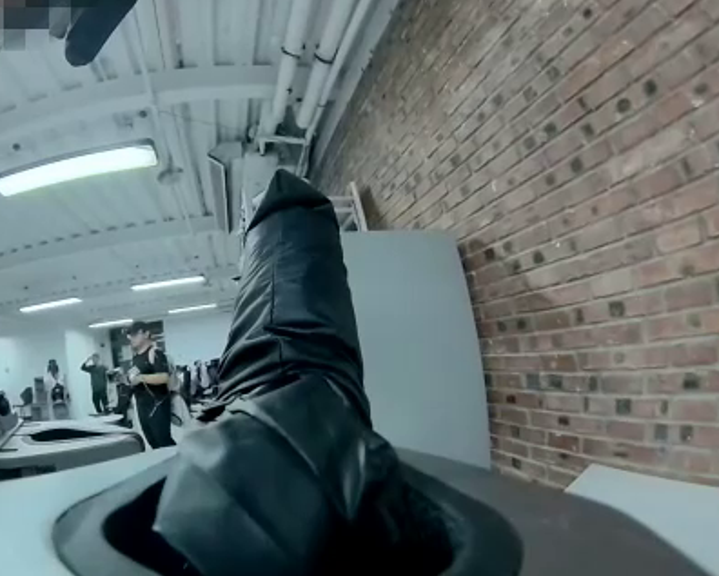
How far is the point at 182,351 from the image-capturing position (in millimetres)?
3115

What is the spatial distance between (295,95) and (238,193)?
3.460 feet

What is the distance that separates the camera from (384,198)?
1.413 m

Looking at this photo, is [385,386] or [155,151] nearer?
[385,386]

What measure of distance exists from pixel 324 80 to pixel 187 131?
117.2cm

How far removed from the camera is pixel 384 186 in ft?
4.578

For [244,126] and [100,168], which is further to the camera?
[244,126]

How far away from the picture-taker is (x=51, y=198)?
146.1 centimetres

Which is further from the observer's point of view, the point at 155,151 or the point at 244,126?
the point at 244,126

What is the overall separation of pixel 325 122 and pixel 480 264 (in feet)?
4.895

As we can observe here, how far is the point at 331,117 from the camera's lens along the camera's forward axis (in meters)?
1.729

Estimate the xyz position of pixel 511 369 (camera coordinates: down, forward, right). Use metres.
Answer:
(0.257, 0.882, 0.513)

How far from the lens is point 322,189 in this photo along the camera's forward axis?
211.8 cm

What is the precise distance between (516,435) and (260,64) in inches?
89.64

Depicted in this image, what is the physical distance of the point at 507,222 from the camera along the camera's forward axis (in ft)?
2.799

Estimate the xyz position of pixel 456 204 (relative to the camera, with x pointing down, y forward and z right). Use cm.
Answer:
(-30.5, 102.3, 36.3)

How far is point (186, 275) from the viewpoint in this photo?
307.6 cm
